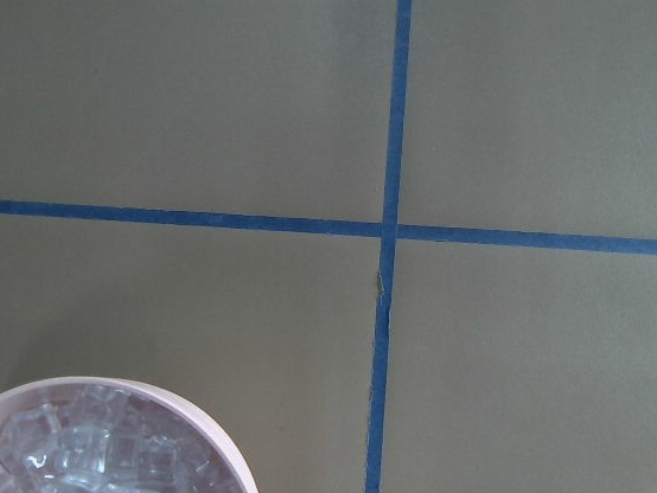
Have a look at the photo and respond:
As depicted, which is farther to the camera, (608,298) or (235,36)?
(235,36)

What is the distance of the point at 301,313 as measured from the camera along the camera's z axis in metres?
0.378

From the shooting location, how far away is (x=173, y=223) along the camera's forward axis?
38.7 centimetres

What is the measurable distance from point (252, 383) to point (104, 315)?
0.115 metres

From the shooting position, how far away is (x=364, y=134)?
38.3 centimetres

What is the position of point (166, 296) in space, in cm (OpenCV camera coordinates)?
(-11.4, 3.5, 38.4)

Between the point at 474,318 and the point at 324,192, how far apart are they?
0.438 feet

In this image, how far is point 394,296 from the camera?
1.231ft

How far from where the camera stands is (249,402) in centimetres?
37.7

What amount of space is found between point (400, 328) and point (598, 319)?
0.131m

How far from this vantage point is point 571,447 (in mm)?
364

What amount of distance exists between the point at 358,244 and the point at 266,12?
180 mm

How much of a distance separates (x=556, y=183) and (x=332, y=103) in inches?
6.41

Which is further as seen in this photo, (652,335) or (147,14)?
(147,14)

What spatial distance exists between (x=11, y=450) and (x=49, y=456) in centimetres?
2.5

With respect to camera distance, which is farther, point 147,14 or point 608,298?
point 147,14

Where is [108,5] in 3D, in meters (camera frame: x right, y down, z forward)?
(-0.162, -0.178, 0.400)

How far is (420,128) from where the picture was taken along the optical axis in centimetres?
38.1

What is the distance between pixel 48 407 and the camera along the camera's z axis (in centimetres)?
32.7

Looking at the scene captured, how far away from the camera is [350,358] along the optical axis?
0.375 meters

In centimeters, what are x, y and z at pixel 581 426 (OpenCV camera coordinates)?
(16.6, 11.8, 36.4)
